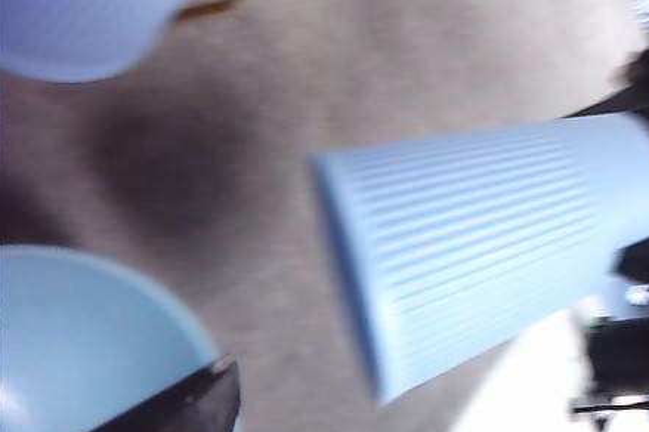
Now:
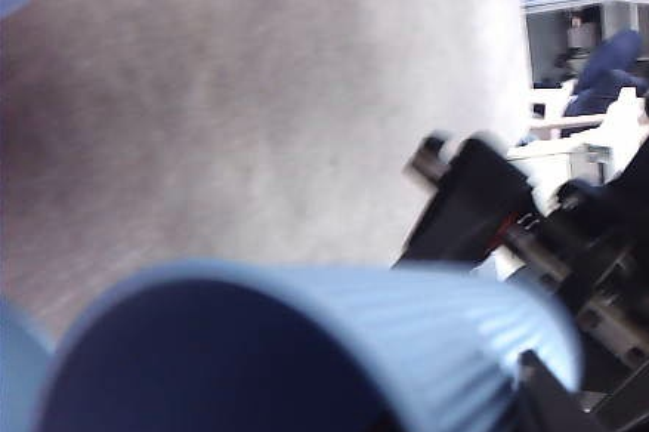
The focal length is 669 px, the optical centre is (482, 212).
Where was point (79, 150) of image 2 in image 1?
[223, 191]
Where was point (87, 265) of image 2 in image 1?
[242, 283]
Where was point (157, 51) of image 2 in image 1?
[276, 106]
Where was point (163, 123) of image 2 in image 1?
[290, 164]
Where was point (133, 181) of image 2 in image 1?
[271, 213]
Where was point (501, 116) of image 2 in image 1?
hidden
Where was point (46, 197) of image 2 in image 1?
[202, 230]
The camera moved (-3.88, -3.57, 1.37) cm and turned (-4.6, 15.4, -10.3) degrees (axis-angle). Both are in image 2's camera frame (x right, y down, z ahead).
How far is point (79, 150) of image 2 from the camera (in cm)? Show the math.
Match in image 1: (223, 191)
Lens distortion: small
Corrected for the turn = (223, 191) rotated by (4.6, -15.4, 10.3) degrees = (-2, 57)
Parallax in y = 57 − 150 = -93 px
Pixels from centre = 57 − 212 = -155 px
Depth = (focal length × move down − pixels from centre × move ahead) ÷ parallax = (669 × (-3.57) − (-155) × 1.37) ÷ (-93) = (-2388.33 − (-212.35)) ÷ (-93) = -2175.98 ÷ (-93) = 23.4 cm
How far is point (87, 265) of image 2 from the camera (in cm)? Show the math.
Match in image 1: (242, 283)
Lens distortion: small
Corrected for the turn = (242, 283) rotated by (4.6, -15.4, 10.3) degrees = (8, 167)
Parallax in y = 167 − 265 = -98 px
Pixels from centre = 167 − 212 = -45 px
Depth = (focal length × move down − pixels from centre × move ahead) ÷ parallax = (669 × (-3.57) − (-45) × 1.37) ÷ (-98) = (-2388.33 − (-61.65)) ÷ (-98) = -2326.68 ÷ (-98) = 23.7 cm
